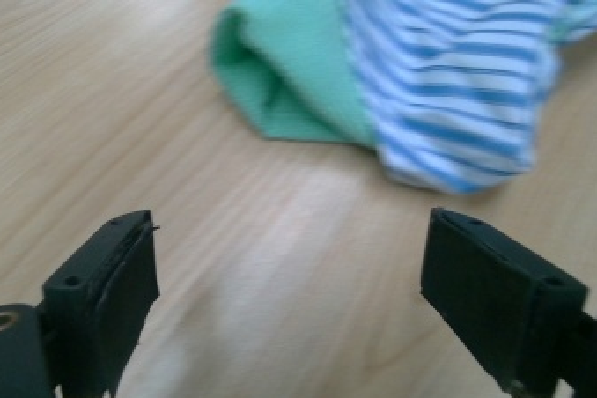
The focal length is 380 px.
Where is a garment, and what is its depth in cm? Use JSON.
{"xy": [414, 78], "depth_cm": 15.2}
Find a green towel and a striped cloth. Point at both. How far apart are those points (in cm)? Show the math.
Green towel: at (280, 62), depth ≈ 14.7 cm
Striped cloth: at (455, 62), depth ≈ 14.2 cm
Gap across the image ≈ 6.5 cm
Depth gap = 14.7 - 14.2 = 0.5 cm
Total distance = √(gap across the image² + depth gap²) = √(6.5² + 0.5²) = 6.5 cm
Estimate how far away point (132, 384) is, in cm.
12.4
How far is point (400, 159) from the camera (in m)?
0.138
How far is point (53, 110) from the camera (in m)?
0.169
